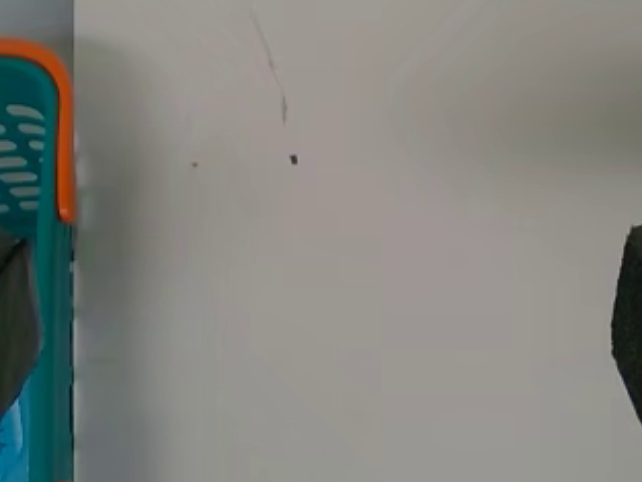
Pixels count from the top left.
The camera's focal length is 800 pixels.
What's the depth to the point at (296, 179)?

around 46.7 centimeters

what is distance of the point at (558, 13) to the camera

around 50.3 centimeters

Could you work out the distance between the point at (282, 386) and the point at (245, 277)?

around 6.3 centimeters

How much distance separates the camera from the point at (245, 277)?

around 44.7 centimeters

What's the z-distance of the point at (542, 21) from the camera?

around 50.1 centimeters

I'd like the distance from the camera to the point at (487, 115).

around 47.7 centimeters

How far is the point at (296, 179) to the point at (487, 115)?

around 12.2 centimeters

The point at (282, 386): more than 20 centimeters from the lens or not?

yes

